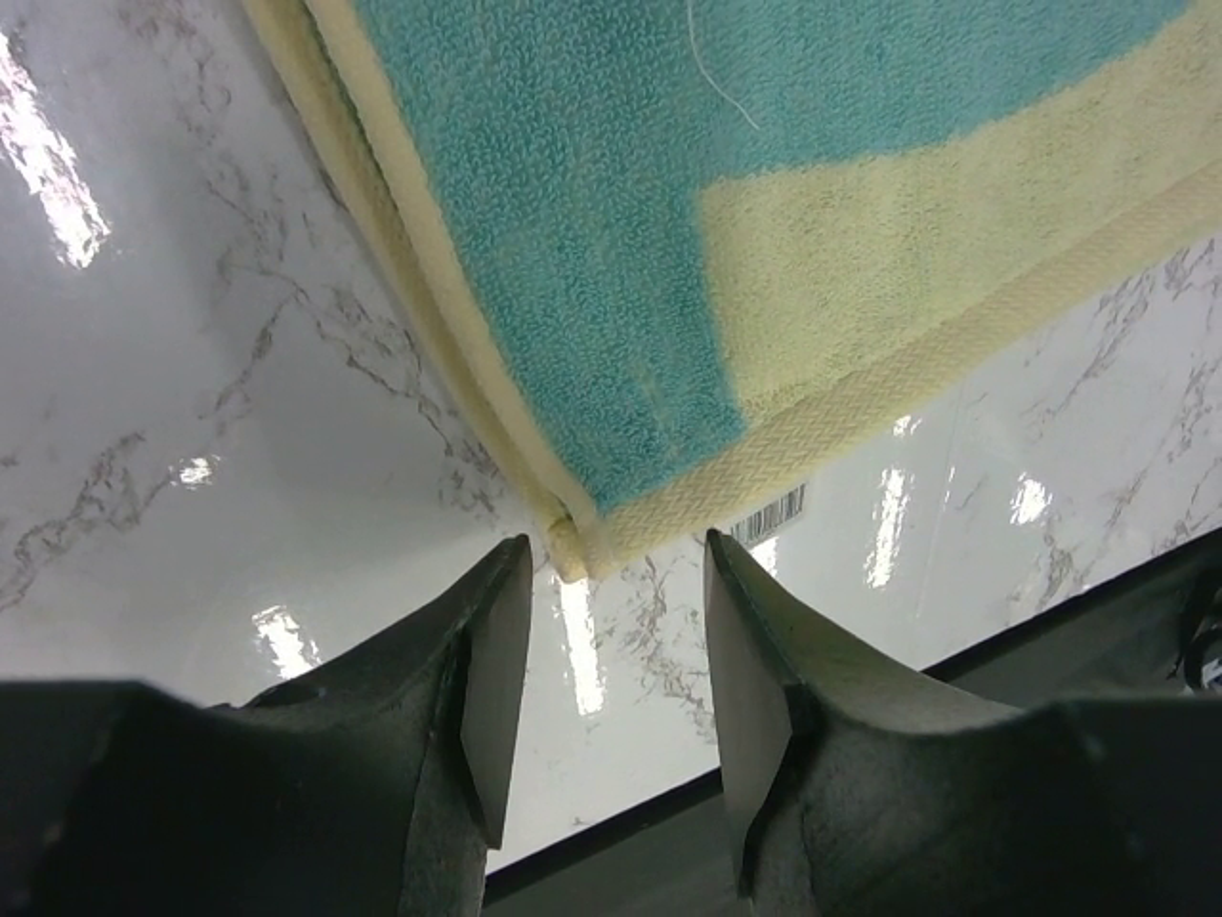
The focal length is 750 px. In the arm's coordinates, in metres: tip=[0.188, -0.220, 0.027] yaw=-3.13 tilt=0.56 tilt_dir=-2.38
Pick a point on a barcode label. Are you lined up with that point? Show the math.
Barcode label: at (783, 511)
Going straight down, the gripper lands at: (592, 527)
Gap right in the image ≈ 0.058 m
Gap up in the image ≈ -0.019 m (measured parallel to the ground, though from here the point appears above the landing spot)
Image right, in the arm's axes = (cos(yaw), sin(yaw)) = (cos(-3.13), sin(-3.13)) = (-1.000, -0.012)
Image up, in the arm's axes = (-sin(yaw), cos(yaw)) = (0.012, -1.000)
Move = gap right × image right + gap up × image up = 0.058 × (-1.000, -0.012) + (-0.019) × (0.012, -1.000) = (-0.058, 0.018) m
New position = tip + move = (0.188, -0.220) + (-0.058, 0.018) = (0.130, -0.202) m
Distance to move = √((-0.058)² + 0.018²) = 0.061 m
Lined up (within 0.02 m)? 0.061 ≥ 0.02, so no
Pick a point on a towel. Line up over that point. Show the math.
Towel: at (690, 239)
Going straight down, the gripper lands at: (592, 527)
Gap right in the image ≈ 0.020 m
Gap up in the image ≈ 0.058 m
Image right, in the arm's axes = (cos(yaw), sin(yaw)) = (cos(-3.13), sin(-3.13)) = (-1.000, -0.012)
Image up, in the arm's axes = (-sin(yaw), cos(yaw)) = (0.012, -1.000)
Move = gap right × image right + gap up × image up = 0.020 × (-1.000, -0.012) + 0.058 × (0.012, -1.000) = (-0.019, -0.058) m
New position = tip + move = (0.188, -0.220) + (-0.019, -0.058) = (0.169, -0.278) m
Distance to move = √((-0.019)² + (-0.058)²) = 0.061 m
Lined up to begin with (within 0.02 m)? 0.061 ≥ 0.02, so no
